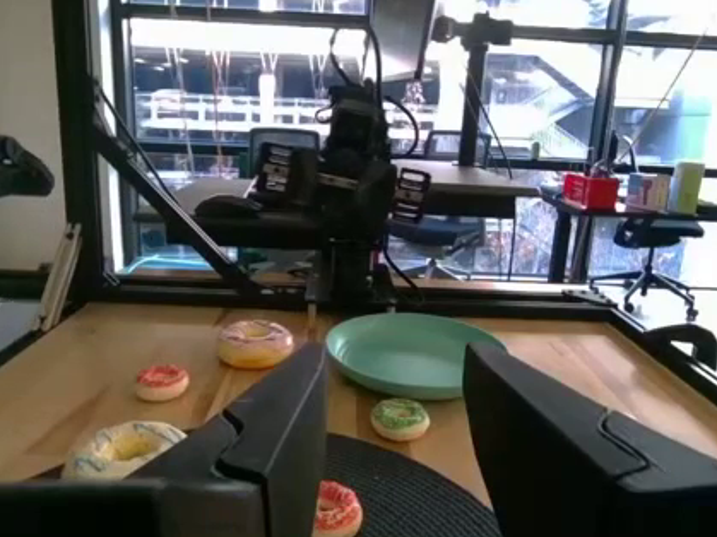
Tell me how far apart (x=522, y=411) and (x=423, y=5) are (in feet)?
3.713

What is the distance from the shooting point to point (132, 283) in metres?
0.798

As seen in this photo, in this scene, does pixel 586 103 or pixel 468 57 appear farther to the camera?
pixel 586 103

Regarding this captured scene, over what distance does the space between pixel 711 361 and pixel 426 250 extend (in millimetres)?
2456

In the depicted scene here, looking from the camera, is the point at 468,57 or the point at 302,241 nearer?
the point at 302,241

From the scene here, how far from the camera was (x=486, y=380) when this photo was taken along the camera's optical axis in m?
0.090

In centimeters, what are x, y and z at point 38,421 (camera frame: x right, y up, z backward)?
(-26.6, -12.7, -45.2)

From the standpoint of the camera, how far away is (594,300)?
80.4cm

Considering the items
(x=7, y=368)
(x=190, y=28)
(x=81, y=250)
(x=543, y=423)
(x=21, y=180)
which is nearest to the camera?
(x=543, y=423)

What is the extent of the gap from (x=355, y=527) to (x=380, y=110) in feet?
1.413

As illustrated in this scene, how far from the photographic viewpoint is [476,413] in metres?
0.096

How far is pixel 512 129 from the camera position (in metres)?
3.192

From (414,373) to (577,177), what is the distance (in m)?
1.956

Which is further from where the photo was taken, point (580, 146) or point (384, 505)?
point (580, 146)

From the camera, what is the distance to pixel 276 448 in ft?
0.208

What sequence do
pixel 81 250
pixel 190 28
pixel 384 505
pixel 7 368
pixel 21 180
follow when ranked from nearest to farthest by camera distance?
pixel 384 505
pixel 7 368
pixel 81 250
pixel 21 180
pixel 190 28

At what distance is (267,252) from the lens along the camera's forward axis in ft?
3.472

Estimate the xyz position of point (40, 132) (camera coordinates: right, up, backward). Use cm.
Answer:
(-159.1, 67.9, -272.4)

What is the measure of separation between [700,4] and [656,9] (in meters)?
0.236

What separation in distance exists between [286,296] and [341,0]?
265.8 centimetres

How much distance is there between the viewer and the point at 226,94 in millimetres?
3104

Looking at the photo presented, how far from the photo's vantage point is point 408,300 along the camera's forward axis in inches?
30.63

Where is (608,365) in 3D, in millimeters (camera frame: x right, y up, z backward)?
(281, -109, -625)
